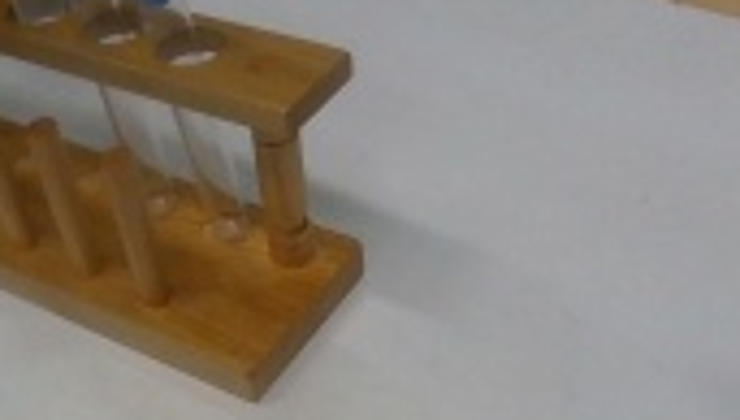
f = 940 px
> How far is the surface at (x=573, y=248) from me, looking through this camera?
Roughly 0.334 m.
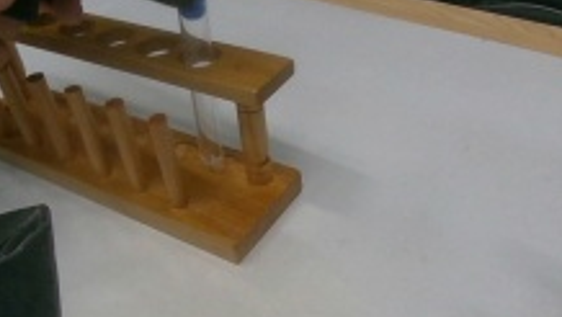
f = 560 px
> How far is the surface at (x=202, y=3) from me, looking through this camera?
Roughly 0.264 m.
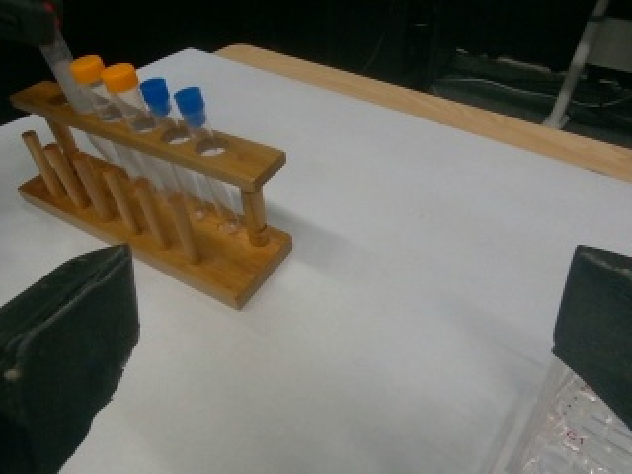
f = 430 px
> How far is the surface at (x=544, y=316) from me, looking through this camera?
Roughly 0.279 m.
